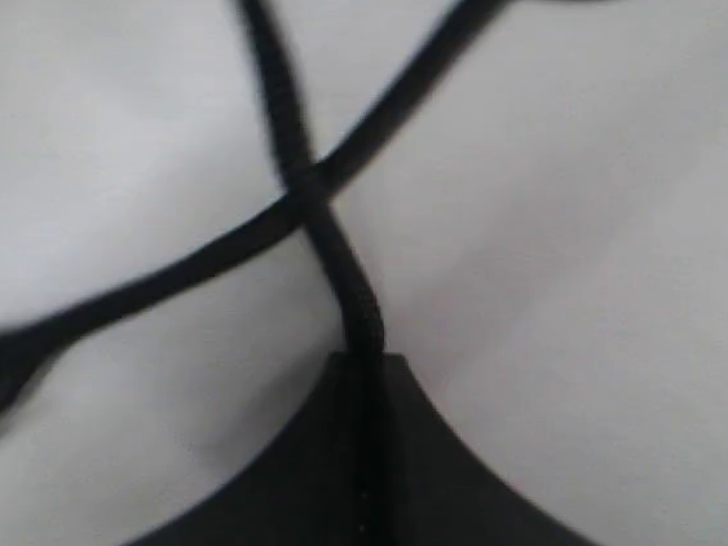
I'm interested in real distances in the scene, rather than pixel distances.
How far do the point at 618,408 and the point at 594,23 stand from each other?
78mm

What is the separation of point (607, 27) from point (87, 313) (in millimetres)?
114

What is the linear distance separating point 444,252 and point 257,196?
0.125ft

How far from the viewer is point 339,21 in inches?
4.62

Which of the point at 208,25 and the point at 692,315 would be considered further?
the point at 692,315

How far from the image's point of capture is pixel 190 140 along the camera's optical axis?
0.118 metres

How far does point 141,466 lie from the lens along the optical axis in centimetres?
12.6

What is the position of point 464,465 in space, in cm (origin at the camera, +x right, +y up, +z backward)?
(1.3, -2.4, -8.2)

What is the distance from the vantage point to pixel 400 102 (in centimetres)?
12.1

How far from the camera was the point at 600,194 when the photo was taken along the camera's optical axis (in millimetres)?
129

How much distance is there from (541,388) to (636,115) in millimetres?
58

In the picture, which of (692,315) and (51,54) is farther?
(692,315)

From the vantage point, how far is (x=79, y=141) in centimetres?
11.6

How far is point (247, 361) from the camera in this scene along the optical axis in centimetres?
12.5

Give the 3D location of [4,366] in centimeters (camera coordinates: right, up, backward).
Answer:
(-6.6, -1.7, -11.8)

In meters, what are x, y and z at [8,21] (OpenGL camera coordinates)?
(-0.063, 0.045, -0.111)

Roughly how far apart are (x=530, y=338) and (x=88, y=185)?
0.091 meters

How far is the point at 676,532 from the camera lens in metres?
0.141

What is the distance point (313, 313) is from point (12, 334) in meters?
0.056

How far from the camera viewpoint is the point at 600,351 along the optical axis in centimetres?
13.4
